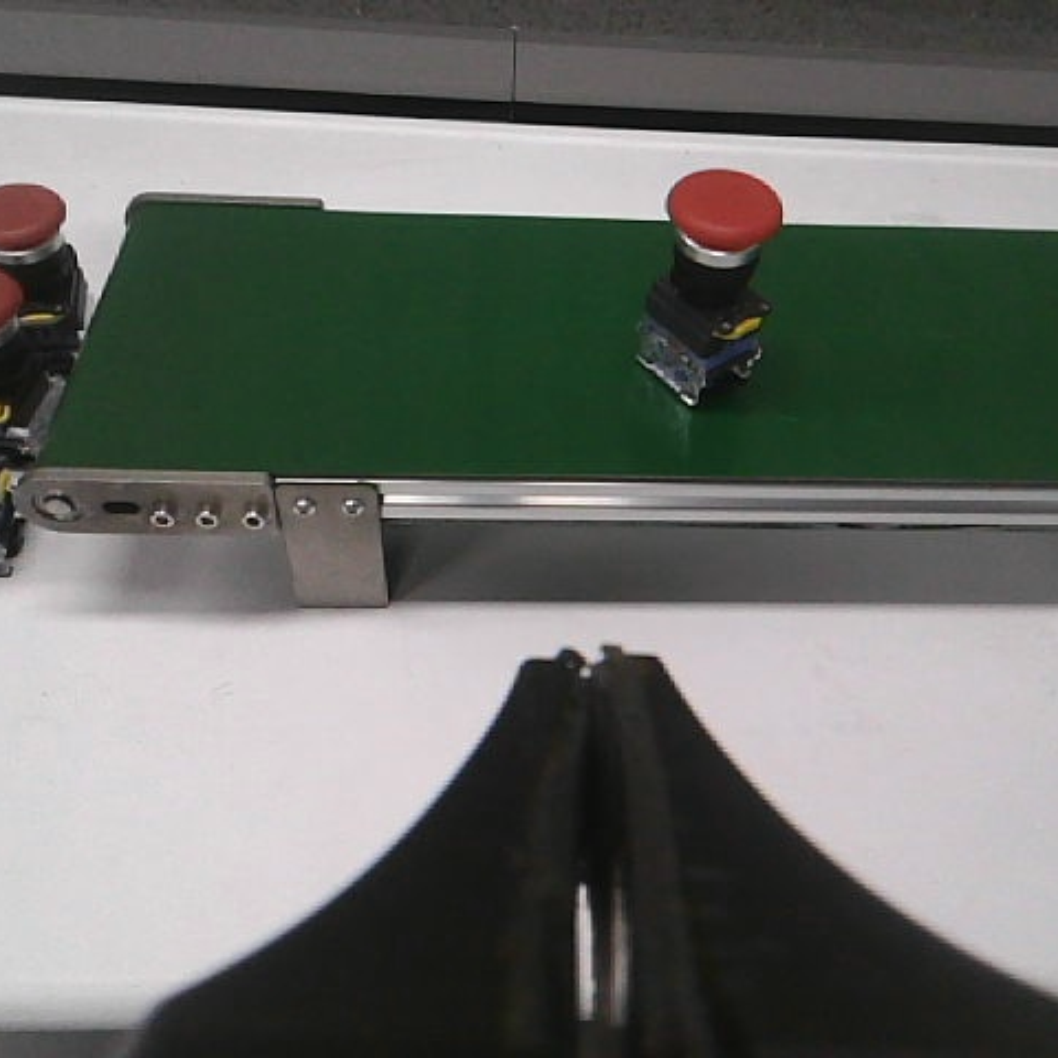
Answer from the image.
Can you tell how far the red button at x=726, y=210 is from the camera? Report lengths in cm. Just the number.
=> 34.7
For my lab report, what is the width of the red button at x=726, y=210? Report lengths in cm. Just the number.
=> 3.6
